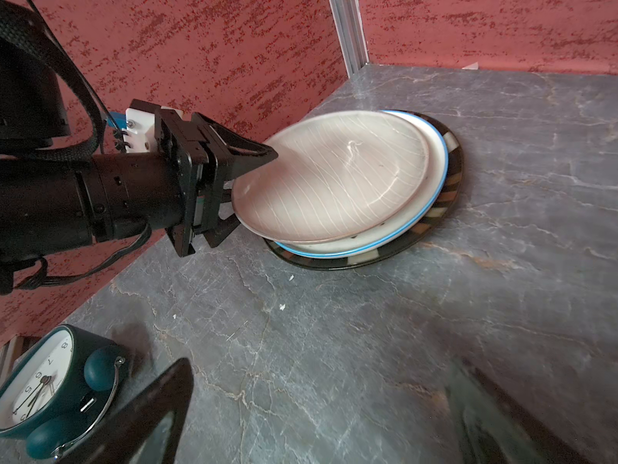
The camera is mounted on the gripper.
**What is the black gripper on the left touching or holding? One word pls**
Plate

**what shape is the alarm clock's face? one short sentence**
The clock face is round.

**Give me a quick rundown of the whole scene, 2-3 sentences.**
A black robot arm reaches in from the left over a grey marble-look surface, with its gripper at the edge of a stack of plates. A teal twin-bell alarm clock sits at the lower left. The walls behind are a mottled red.

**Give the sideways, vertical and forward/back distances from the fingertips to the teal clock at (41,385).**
Left 24.7 cm, then down 14.0 cm, then forward 9.1 cm.

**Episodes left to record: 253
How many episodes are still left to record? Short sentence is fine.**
There are 253 episodes left to record.

